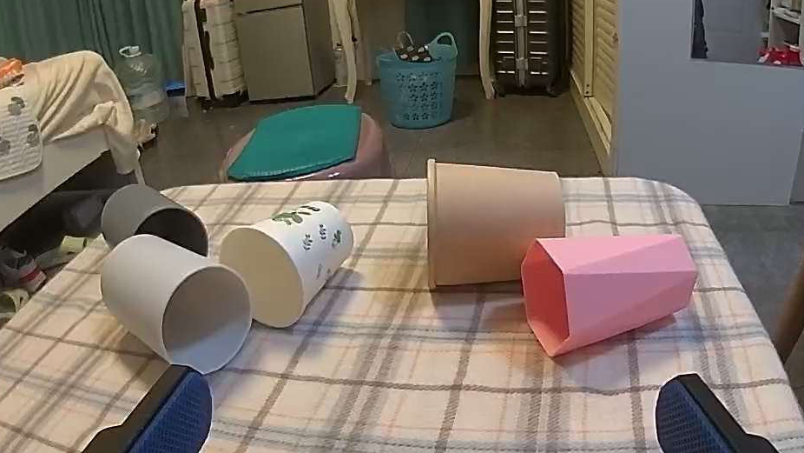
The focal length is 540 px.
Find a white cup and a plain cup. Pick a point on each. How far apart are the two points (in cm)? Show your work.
White cup: at (289, 255), depth ≈ 31.5 cm
Plain cup: at (487, 216), depth ≈ 32.9 cm
Gap across the image ≈ 12.2 cm
Depth gap = 32.9 − 31.5 = 1.4 cm
Straight-line distance = √(gap across the image² + depth gap²) = √(12.2² + 1.4²) = 12.3 cm
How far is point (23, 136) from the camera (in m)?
1.163
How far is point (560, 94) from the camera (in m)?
2.537
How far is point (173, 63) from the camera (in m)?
3.150
